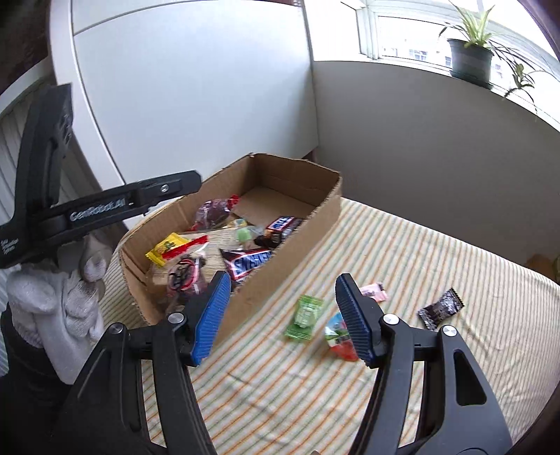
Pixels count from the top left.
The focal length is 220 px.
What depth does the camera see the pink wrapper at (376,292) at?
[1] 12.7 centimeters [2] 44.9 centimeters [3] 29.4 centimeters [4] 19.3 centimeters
[4]
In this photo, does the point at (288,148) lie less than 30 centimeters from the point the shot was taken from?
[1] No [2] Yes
[1]
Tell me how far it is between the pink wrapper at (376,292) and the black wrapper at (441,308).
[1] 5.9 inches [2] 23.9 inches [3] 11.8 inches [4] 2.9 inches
[4]
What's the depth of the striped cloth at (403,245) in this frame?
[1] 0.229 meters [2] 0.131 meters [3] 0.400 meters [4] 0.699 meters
[1]
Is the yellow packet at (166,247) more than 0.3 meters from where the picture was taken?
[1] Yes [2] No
[2]
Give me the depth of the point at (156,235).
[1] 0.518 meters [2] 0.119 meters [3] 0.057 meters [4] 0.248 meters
[4]
